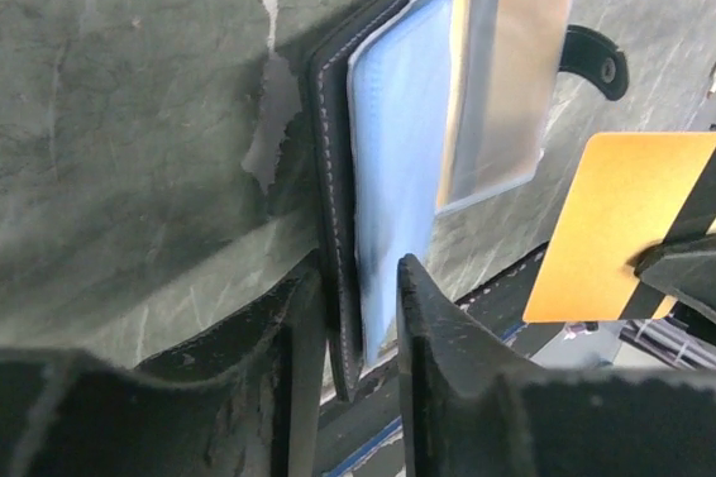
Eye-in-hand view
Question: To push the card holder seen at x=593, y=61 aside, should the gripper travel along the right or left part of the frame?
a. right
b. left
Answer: a

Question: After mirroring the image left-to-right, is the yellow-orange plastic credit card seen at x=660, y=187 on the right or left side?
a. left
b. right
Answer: a

